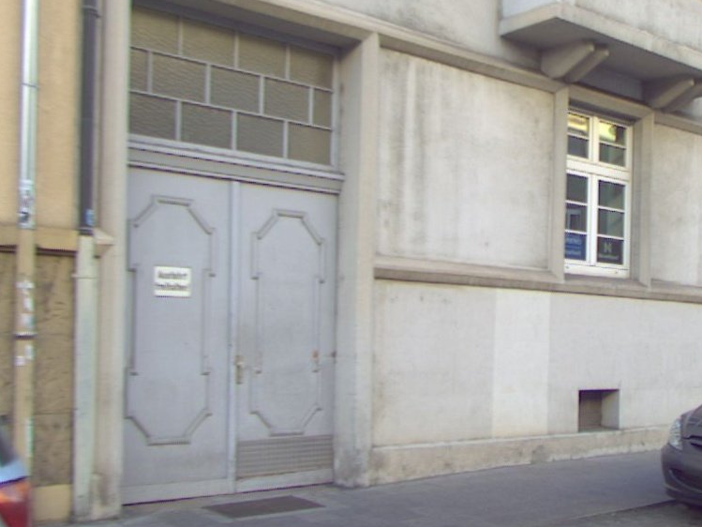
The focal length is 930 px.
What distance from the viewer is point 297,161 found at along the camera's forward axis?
27.7 feet

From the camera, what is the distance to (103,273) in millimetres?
7097

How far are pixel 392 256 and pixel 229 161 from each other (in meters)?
1.71

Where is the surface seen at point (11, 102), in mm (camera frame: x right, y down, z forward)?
(-2354, -1065, 6817)

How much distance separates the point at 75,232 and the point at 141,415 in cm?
156

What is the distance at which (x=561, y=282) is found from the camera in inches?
396

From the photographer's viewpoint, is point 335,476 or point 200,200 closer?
point 200,200

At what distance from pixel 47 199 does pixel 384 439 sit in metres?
3.59

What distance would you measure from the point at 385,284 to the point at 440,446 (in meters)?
1.63

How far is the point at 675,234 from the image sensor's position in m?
11.5

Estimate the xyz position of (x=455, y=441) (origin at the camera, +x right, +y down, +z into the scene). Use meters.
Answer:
(1.03, 1.69, 9.05)

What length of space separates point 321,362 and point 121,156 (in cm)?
257

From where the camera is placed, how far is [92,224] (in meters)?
7.04

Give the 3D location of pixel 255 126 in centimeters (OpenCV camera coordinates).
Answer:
(-82, -114, 832)

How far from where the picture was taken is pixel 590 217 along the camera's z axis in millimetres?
10735

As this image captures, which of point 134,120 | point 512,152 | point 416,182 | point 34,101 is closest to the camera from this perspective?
point 34,101

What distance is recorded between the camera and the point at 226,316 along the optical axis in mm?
8034

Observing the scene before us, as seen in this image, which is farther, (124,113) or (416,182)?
(416,182)

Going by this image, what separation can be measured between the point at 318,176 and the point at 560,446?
3947mm

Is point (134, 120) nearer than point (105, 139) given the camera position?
No

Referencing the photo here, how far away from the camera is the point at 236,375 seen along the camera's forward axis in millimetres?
8054

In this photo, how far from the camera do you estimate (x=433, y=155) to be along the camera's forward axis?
9.10 m

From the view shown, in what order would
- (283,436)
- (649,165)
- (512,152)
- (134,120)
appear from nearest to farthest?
(134,120), (283,436), (512,152), (649,165)
